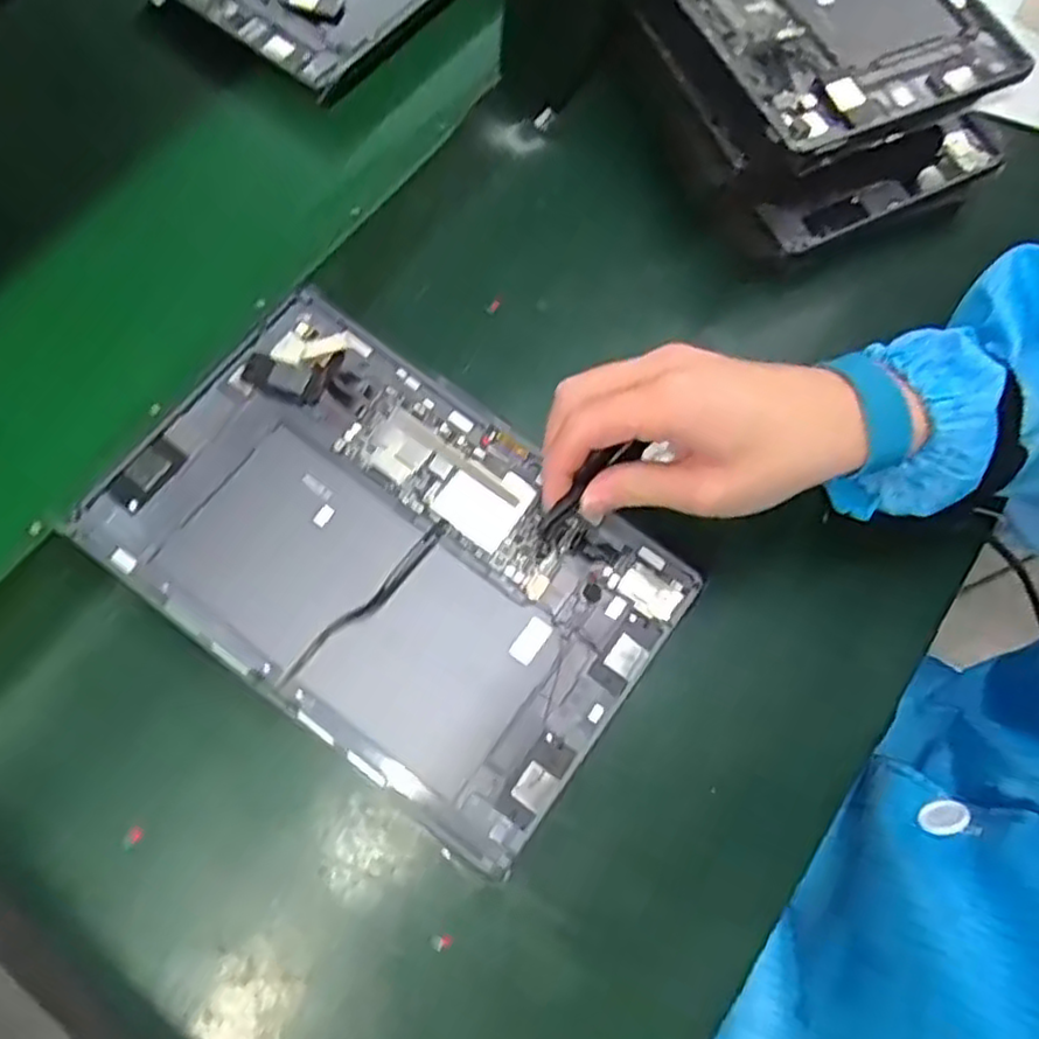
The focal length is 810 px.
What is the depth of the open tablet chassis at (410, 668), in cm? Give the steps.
Edges: (174, 412), (597, 742)
True span ≈ 25.4 cm
Span in the image = √((597 − 174)² + (742 − 412)²) = 536 px
Distance = focal length × true span / span in the image = 810 × 25.4 / 536 = 38.4 cm
